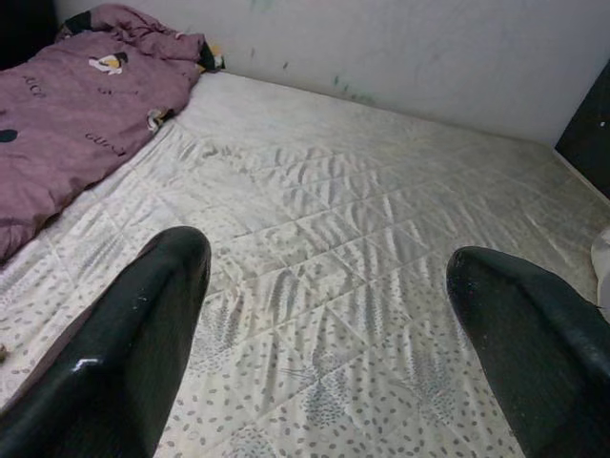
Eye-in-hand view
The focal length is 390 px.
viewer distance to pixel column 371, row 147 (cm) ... 107.5
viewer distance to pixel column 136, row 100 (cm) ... 94.2
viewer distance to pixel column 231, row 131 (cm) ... 98.2
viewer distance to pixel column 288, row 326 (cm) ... 54.2
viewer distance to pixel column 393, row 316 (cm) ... 59.9
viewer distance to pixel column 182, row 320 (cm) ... 8.2
